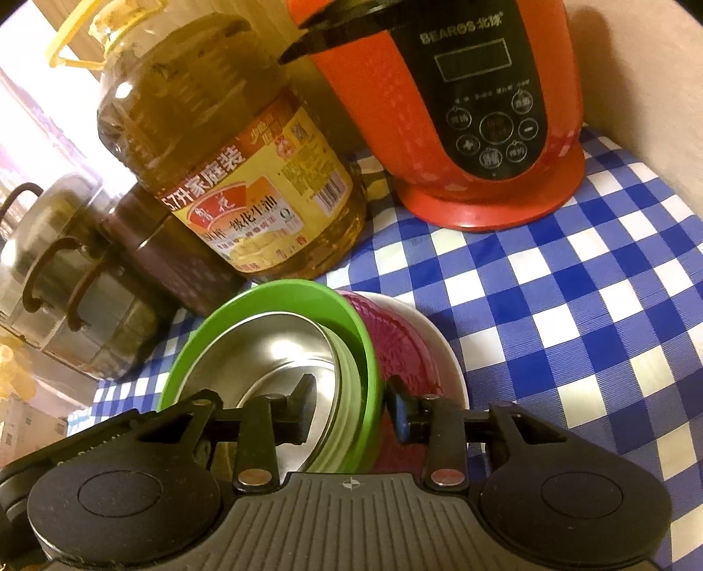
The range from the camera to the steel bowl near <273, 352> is eighteen centimetres.
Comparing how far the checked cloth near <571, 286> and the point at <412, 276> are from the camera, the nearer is the checked cloth near <571, 286>.
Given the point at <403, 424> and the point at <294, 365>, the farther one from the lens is the point at <294, 365>.
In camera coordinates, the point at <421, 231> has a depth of thirty centimetres.
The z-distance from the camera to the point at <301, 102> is twenty-five centimetres.
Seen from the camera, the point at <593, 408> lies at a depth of fifteen centimetres.
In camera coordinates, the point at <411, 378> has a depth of seventeen centimetres.
